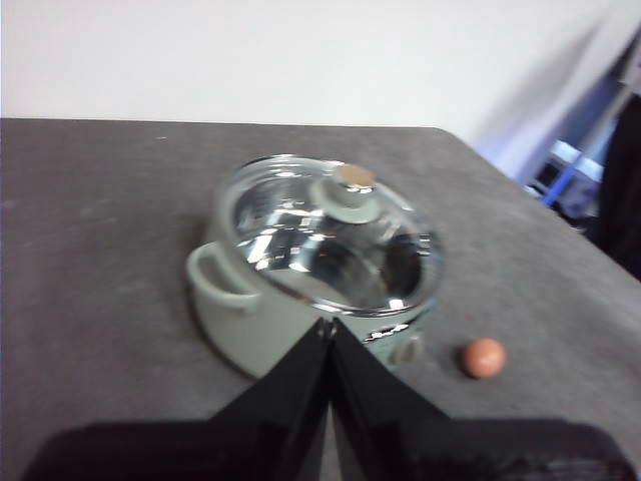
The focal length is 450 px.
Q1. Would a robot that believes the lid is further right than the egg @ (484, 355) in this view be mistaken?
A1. Yes

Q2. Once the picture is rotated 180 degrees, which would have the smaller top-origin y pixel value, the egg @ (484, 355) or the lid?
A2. The egg

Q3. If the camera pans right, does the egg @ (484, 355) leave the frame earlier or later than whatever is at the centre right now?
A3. Later

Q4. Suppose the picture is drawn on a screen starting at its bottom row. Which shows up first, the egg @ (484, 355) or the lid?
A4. The egg

